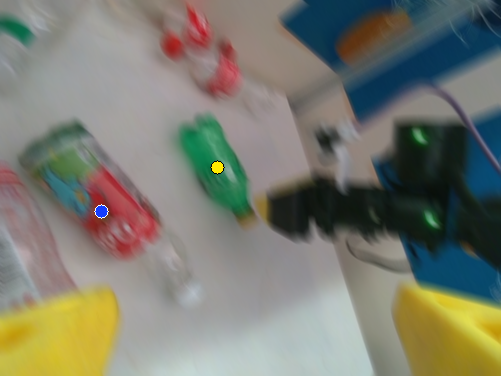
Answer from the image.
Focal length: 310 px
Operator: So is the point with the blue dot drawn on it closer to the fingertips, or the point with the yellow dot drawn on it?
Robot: The point with the blue dot drawn on it.
